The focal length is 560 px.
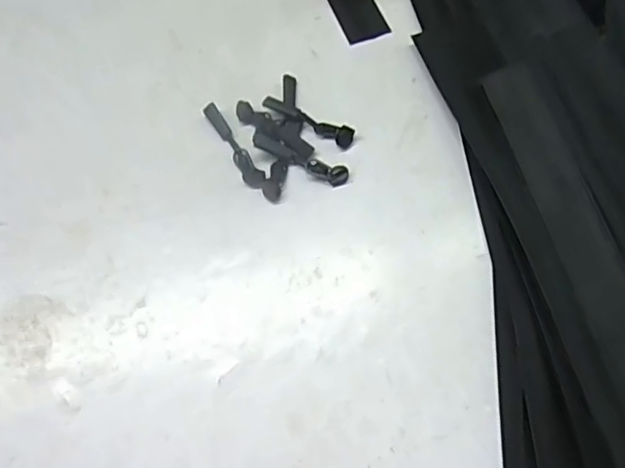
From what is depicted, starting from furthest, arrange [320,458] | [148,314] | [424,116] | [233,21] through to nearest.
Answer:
[233,21], [424,116], [148,314], [320,458]

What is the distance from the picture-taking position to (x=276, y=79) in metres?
0.371

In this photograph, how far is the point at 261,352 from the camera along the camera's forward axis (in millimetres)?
314

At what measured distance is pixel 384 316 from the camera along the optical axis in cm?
31.9

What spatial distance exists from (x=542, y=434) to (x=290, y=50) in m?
0.282

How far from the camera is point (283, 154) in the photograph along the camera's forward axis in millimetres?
347

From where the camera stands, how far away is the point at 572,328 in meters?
0.296

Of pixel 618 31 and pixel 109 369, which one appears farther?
pixel 618 31

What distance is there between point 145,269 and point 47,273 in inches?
2.22

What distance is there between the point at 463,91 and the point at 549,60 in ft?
0.191

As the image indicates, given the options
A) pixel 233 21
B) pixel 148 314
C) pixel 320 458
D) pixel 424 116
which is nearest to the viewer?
pixel 320 458

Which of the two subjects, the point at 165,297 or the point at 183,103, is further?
the point at 183,103

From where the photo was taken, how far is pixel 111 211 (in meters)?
0.347

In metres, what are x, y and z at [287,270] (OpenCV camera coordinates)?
(-0.015, 0.021, 0.329)

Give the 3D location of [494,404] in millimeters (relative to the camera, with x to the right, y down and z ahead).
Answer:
(97, 91, 297)

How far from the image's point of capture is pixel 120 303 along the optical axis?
0.326 metres

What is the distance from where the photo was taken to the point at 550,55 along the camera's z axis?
0.350 m

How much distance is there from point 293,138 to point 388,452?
19.0cm

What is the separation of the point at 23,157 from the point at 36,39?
93 millimetres

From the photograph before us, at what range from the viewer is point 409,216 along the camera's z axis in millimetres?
338

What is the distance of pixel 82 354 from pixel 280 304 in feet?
0.371

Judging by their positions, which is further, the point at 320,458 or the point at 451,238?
the point at 451,238

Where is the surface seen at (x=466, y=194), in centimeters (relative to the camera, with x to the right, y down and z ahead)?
(9.4, -2.4, 34.0)
